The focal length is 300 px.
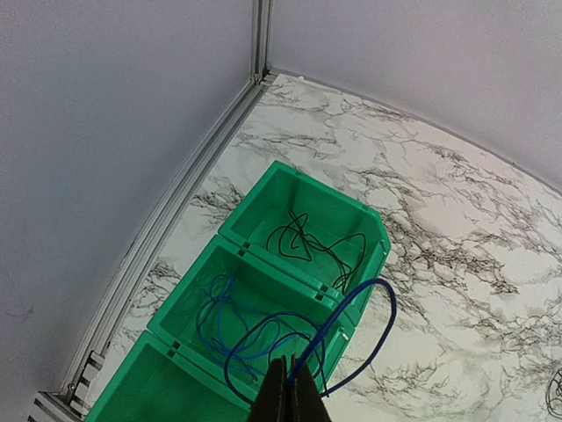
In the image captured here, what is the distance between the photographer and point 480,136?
555mm

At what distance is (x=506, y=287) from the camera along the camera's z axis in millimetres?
385

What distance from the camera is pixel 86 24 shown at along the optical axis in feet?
0.62

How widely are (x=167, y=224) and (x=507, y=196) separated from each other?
62.8 cm

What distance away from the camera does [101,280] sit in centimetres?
35.3

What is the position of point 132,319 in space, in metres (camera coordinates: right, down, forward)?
(-0.191, 0.127, 0.318)

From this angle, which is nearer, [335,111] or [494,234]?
[494,234]

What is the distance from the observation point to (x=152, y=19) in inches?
10.56

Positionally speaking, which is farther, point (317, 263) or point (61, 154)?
point (317, 263)

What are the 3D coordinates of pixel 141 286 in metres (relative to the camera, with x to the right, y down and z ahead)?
(-0.186, 0.089, 0.343)

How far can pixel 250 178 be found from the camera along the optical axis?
1.450 feet

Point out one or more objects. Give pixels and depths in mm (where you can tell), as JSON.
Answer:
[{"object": "metal rail", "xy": [167, 229], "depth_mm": 401}, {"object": "lighter blue cable", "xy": [215, 321]}, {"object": "dark blue cable", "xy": [335, 316]}, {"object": "black cable", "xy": [303, 242]}]

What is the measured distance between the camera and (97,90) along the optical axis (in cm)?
24.3

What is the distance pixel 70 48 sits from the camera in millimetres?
187

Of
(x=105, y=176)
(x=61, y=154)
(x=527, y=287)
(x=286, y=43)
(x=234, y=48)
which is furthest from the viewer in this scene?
(x=286, y=43)

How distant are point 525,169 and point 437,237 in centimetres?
39.3

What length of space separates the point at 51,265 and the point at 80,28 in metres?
0.25

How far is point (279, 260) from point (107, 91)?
0.26m
